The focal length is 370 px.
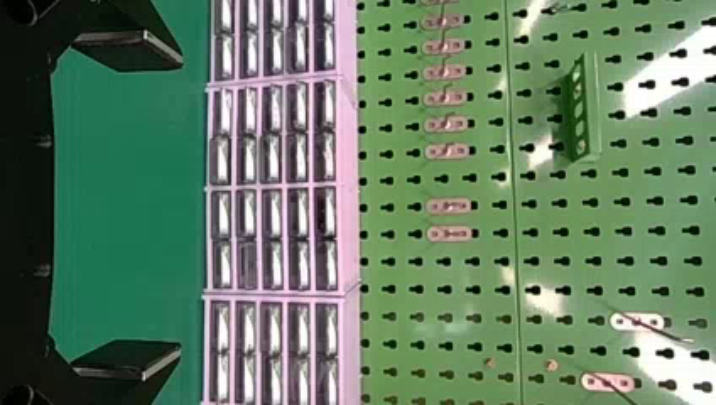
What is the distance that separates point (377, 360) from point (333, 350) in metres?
0.178

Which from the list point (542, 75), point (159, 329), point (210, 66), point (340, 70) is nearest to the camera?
point (159, 329)

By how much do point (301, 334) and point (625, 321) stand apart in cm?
52.8

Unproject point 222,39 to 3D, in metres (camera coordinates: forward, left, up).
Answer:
(0.586, 0.222, 0.269)

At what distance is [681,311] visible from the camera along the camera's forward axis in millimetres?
583

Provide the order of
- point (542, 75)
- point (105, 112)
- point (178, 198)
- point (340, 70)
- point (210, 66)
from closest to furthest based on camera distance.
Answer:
point (105, 112), point (178, 198), point (340, 70), point (210, 66), point (542, 75)

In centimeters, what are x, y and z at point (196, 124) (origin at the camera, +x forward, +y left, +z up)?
(56.4, 25.3, 12.7)

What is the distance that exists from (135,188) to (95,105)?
0.336 feet

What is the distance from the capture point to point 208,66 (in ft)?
1.960

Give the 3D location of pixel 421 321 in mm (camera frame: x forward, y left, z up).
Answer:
(653, -110, -207)

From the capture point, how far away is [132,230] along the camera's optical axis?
43.3cm

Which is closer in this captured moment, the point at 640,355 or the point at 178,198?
the point at 178,198

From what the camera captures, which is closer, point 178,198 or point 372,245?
point 178,198

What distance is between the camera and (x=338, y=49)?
560 mm

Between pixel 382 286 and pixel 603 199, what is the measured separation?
409mm

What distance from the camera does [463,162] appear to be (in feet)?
2.165

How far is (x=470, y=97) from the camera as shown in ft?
2.197

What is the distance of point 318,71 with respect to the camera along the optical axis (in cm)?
55.8

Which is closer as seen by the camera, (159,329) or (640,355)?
(159,329)

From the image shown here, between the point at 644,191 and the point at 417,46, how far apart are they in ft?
1.535

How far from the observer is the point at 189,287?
53.5 centimetres

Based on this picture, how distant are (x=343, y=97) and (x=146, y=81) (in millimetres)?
275

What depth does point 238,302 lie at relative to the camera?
0.549 meters
